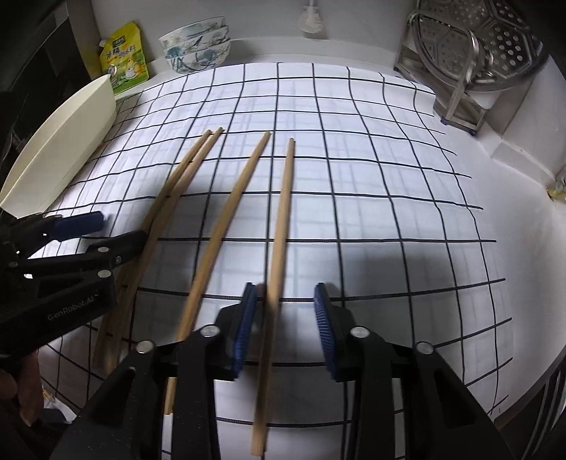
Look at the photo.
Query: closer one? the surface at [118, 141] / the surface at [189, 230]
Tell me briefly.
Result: Should be the surface at [189, 230].
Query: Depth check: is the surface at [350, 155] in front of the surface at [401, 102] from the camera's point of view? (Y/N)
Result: Y
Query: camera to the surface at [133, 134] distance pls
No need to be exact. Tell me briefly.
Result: 21 centimetres from the camera.
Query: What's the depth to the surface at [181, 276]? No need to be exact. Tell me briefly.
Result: Roughly 13 centimetres.
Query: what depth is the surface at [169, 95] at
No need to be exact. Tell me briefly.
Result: 24 centimetres from the camera.
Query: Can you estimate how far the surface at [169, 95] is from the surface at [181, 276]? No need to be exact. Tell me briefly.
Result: 28 centimetres
